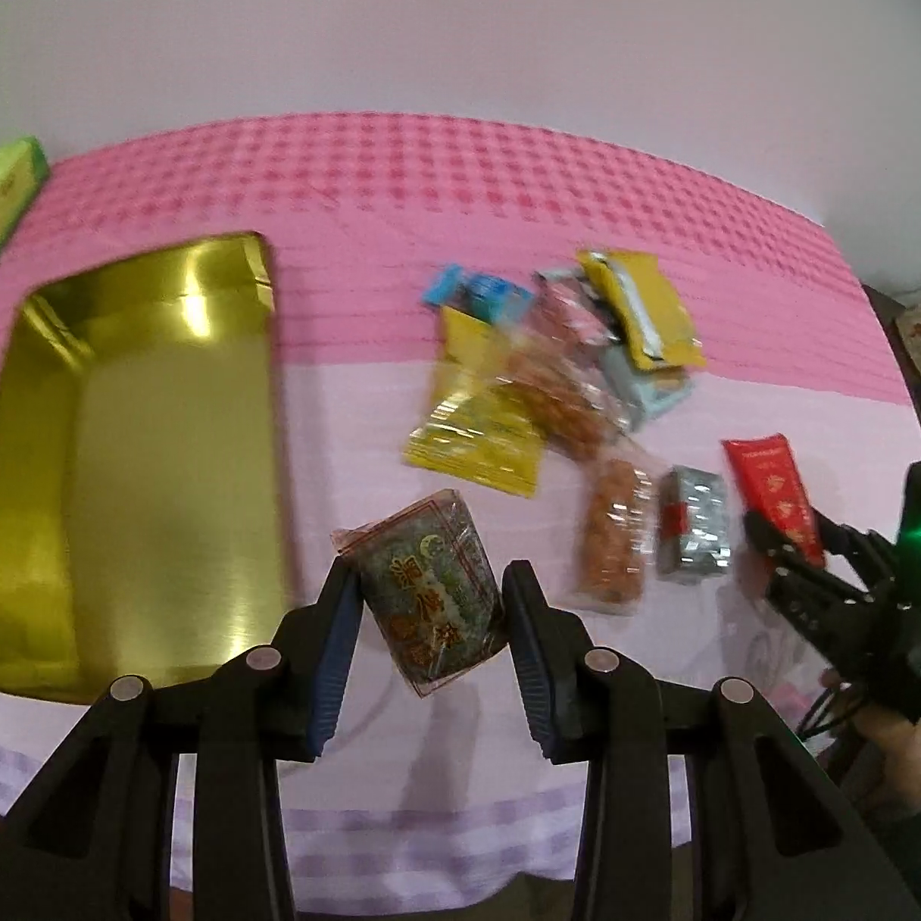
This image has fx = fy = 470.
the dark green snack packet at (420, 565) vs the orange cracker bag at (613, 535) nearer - the dark green snack packet
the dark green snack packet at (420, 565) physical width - 3.1 cm
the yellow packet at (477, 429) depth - 24.9 cm
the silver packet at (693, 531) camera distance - 22.7 cm
